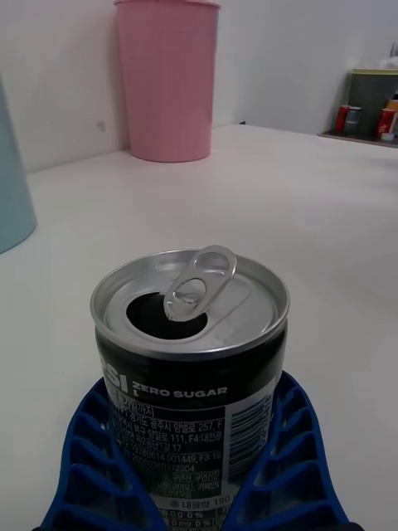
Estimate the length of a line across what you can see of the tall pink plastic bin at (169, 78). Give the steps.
True span ≈ 15.4 cm
Edge pixels: (121, 81), (213, 81)
Span in pixels = 213 - 121 = 92 px
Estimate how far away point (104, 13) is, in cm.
50.7
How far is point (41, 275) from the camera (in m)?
0.277
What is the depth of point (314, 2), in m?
0.951
